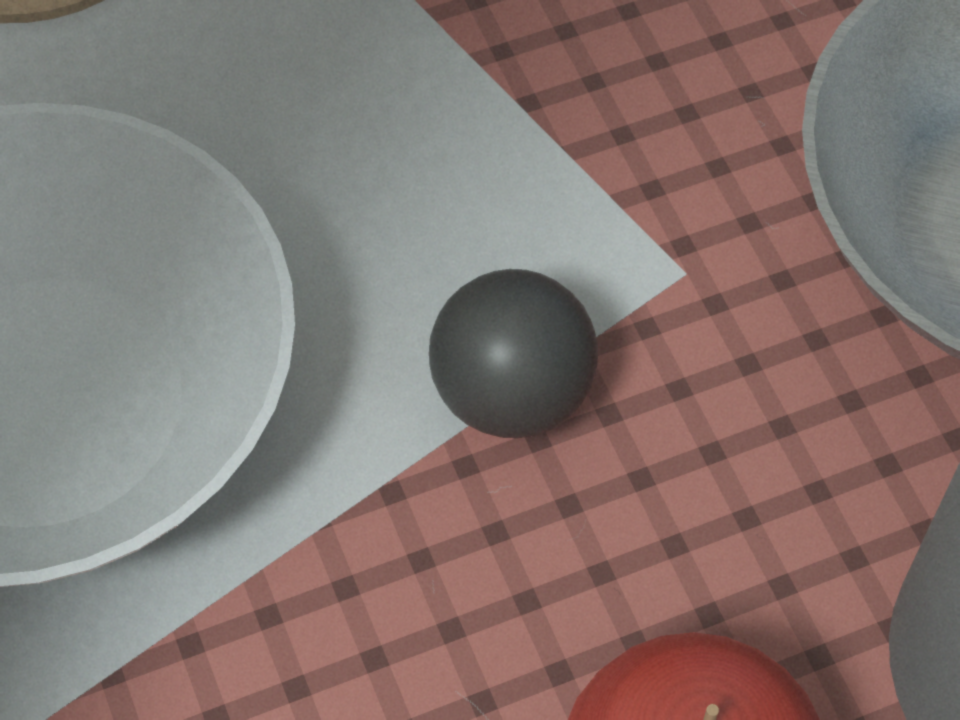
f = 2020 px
the ball seen at (513, 353) depth	19.3 inches
the point at (63, 623) distance to camera	19.5 inches
camera range to the point at (66, 326)	21.0 inches
d(the point at (132, 546), the ball seen at (513, 353))	4.0 inches
